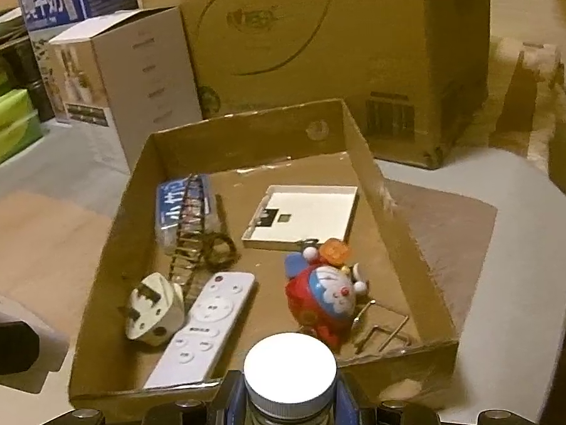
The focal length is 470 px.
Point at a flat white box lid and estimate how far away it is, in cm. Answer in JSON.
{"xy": [304, 217], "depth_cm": 42.2}
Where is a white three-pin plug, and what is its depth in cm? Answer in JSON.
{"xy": [157, 314], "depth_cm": 31.8}
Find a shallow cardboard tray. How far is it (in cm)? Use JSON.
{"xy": [423, 277], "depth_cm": 27.5}
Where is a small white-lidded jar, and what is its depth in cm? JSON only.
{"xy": [289, 383], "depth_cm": 12.9}
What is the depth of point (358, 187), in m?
0.450
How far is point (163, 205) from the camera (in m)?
0.416
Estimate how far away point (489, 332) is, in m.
0.308
